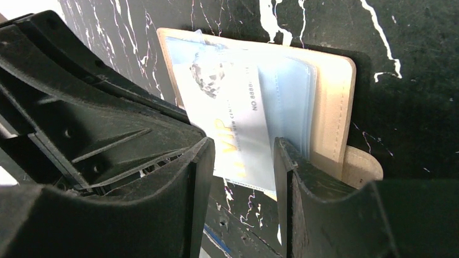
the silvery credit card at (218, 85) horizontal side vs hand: left
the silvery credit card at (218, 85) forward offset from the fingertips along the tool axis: 3.4 centimeters
